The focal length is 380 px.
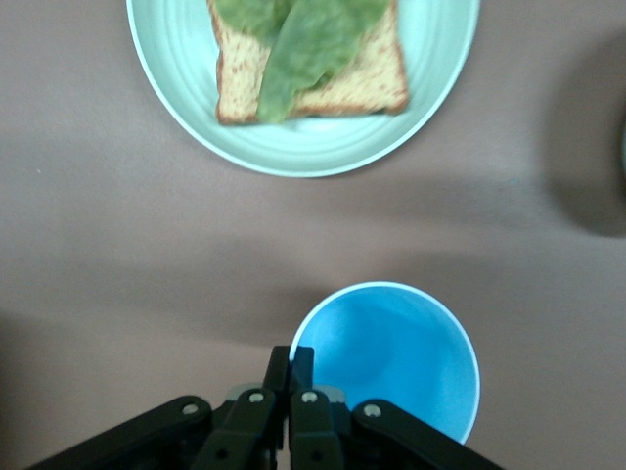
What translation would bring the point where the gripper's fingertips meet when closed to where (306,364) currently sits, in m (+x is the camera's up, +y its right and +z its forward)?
(0.014, 0.007, -0.019)

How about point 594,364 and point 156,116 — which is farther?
point 594,364

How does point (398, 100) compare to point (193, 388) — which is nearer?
point (398, 100)

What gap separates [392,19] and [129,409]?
33.0 cm

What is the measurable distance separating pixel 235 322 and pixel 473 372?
177 mm

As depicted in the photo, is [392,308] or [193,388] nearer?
[392,308]

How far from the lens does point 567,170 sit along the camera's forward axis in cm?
25.3

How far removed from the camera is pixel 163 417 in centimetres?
10.6

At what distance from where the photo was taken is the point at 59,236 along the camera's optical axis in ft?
0.875

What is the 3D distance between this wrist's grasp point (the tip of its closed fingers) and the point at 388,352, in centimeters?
6.8

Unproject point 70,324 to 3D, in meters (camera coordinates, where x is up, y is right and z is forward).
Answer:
(-0.063, -0.182, 0.279)

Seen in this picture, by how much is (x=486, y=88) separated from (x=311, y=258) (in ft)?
0.527

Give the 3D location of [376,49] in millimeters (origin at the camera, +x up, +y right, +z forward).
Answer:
(110, 35, 218)

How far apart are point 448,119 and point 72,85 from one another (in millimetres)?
248

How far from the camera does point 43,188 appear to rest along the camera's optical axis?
0.260 metres

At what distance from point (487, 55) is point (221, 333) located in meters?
0.261

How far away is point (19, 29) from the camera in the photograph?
24.1 cm

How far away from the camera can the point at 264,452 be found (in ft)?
0.345

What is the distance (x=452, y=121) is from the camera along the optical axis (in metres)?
0.248

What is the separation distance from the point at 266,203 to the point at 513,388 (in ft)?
0.753

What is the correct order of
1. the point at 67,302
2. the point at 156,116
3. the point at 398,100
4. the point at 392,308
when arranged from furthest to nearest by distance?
the point at 67,302
the point at 156,116
the point at 398,100
the point at 392,308

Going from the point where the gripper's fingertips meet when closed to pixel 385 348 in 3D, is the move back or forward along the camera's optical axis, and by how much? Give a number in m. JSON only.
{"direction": "forward", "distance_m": 0.048}

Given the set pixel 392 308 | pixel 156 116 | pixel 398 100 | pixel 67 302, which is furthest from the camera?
pixel 67 302

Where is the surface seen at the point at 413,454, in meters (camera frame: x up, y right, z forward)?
(-0.053, 0.024, 0.092)

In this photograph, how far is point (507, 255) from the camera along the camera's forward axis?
0.264 meters

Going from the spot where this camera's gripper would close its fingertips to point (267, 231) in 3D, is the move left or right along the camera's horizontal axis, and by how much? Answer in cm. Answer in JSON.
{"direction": "left", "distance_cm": 2.3}

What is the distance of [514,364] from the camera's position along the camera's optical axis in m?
0.280
